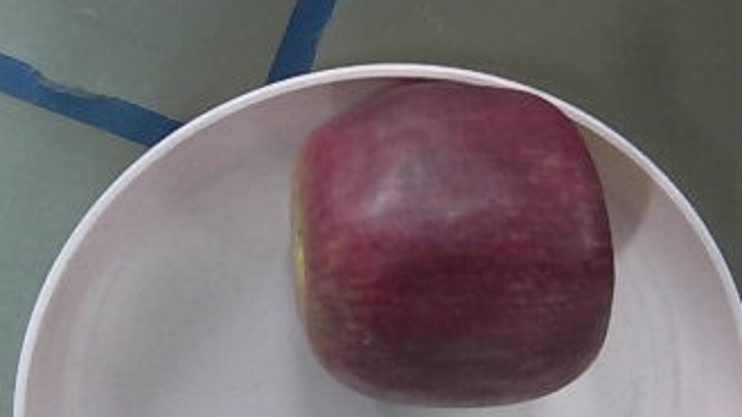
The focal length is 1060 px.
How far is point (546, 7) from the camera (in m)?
0.282
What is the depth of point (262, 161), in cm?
27.4
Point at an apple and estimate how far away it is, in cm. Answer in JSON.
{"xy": [454, 246], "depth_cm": 21.5}
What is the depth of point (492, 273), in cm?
21.6
